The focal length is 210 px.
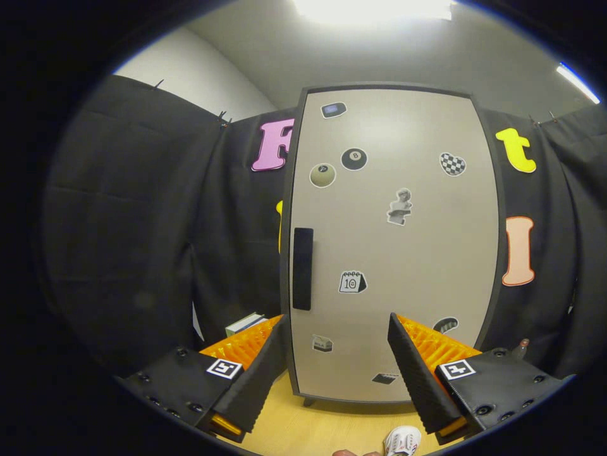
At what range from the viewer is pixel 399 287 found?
283 millimetres

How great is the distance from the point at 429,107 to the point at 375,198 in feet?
0.78

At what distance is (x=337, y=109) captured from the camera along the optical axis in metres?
0.34

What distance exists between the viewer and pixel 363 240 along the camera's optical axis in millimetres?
305

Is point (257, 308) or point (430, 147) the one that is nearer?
point (430, 147)

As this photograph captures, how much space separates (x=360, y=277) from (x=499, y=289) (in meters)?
0.24

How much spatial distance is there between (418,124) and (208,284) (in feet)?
3.54

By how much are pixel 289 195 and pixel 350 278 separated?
18.9 cm

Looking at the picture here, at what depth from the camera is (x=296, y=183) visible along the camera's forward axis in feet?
1.16

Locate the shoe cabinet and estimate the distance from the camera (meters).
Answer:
(416, 240), 0.275 meters

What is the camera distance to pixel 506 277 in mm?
447

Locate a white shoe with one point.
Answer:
[403, 440]

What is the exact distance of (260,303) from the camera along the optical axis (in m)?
0.82

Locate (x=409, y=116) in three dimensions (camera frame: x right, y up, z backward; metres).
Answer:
(0.173, 0.231, -0.283)

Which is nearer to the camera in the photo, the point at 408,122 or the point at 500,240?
the point at 500,240

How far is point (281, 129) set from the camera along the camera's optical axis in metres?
0.88

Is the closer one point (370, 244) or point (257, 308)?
point (370, 244)

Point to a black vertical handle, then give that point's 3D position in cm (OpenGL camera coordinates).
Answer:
(303, 268), at (-0.2, -7.1, -31.3)

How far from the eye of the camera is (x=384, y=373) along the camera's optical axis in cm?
28.7

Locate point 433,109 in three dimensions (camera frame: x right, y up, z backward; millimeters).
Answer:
(220, 256, -265)
